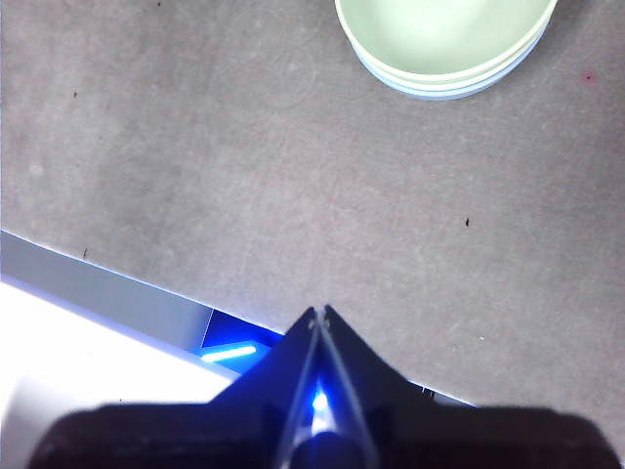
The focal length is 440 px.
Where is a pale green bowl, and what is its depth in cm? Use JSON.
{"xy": [424, 41], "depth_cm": 34.3}
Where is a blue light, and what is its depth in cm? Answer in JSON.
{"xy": [319, 403], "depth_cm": 12.2}
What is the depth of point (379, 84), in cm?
36.0
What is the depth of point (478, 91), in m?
0.324
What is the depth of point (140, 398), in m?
0.395
